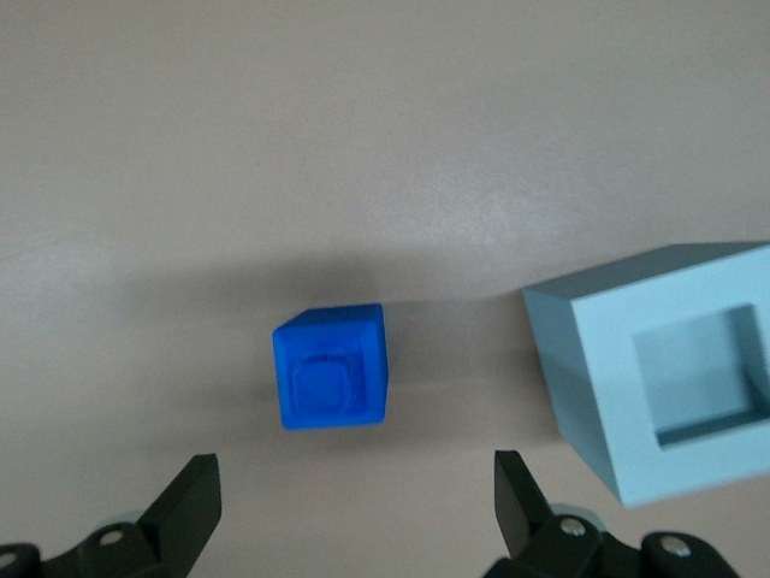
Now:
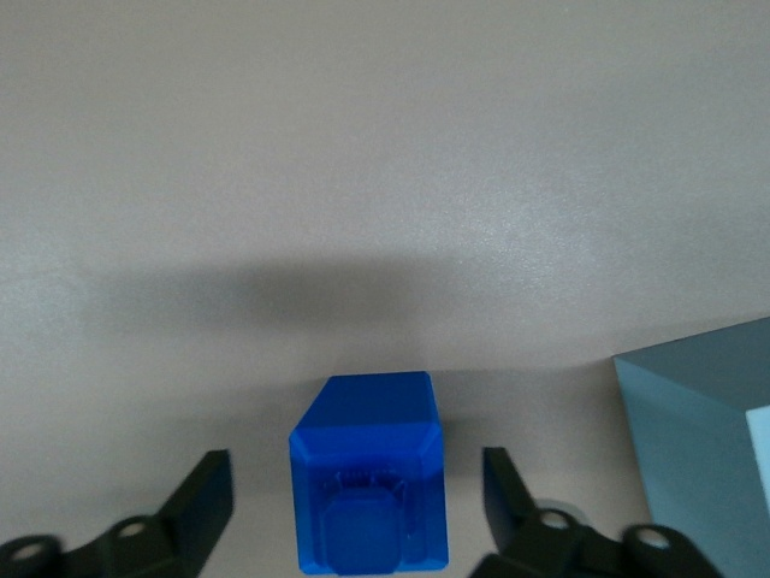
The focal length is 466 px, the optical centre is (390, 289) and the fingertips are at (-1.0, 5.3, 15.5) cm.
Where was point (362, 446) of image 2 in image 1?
[322, 338]
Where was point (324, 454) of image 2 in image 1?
[295, 342]
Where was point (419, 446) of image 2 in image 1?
[360, 335]
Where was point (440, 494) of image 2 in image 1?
[381, 374]
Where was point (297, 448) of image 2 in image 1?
[278, 340]
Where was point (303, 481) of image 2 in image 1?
[282, 361]
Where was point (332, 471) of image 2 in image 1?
[301, 353]
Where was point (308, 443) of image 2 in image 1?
[284, 336]
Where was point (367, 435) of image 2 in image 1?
[325, 332]
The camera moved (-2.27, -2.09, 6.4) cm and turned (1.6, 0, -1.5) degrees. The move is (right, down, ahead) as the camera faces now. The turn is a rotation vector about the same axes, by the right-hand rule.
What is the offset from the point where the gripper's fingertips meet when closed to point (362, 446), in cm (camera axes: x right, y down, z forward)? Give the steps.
In image 1: (322, 338)
Lens distortion: small
Without the rotation = (322, 338) rotated by (-1.6, 0, 1.5) degrees = (320, 349)
Parallax in y = 349 − 446 = -97 px
Pixels from centre = 349 − 289 = 60 px
Depth = (focal length × move down − pixels from centre × move ahead) / parallax = (466 × (-2.09) − 60 × 6.4) / (-97) = (-973.94 − 384) / (-97) = -1357.94 / (-97) = 14.0 cm
Right of the camera = (x − centre x) × depth / focal length = (362 − 390) × 14.0 / 466 = -0.8 cm
Down from the camera = (y − centre y) × depth / focal length = (446 − 289) × 14.0 / 466 = 4.7 cm
Offset = (right, down, depth) − fingertips = (-0.8, 4.7, 14.0) − (-1.0, 5.3, 15.5) = (0.2, -0.6, -1.5) cm
Between the fingers? yes
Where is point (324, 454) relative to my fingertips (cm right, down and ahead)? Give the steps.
In image 1: (295, 342)
Lens distortion: small
Without the rotation = (295, 342) rotated by (-1.6, 0, 1.5) degrees = (293, 353)
Parallax in y = 353 − 454 = -101 px
Pixels from centre = 353 − 289 = 64 px
Depth = (focal length × move down − pixels from centre × move ahead) / parallax = (466 × (-2.09) − 64 × 6.4) / (-101) = (-973.94 − 409.6) / (-101) = -1383.54 / (-101) = 13.7 cm
Right of the camera = (x − centre x) × depth / focal length = (324 − 390) × 13.7 / 466 = -1.9 cm
Down from the camera = (y − centre y) × depth / focal length = (454 − 289) × 13.7 / 466 = 4.9 cm
Offset = (right, down, depth) − fingertips = (-1.9, 4.9, 13.7) − (-1.0, 5.3, 15.5) = (-0.9, -0.4, -1.8) cm
Between the fingers? yes
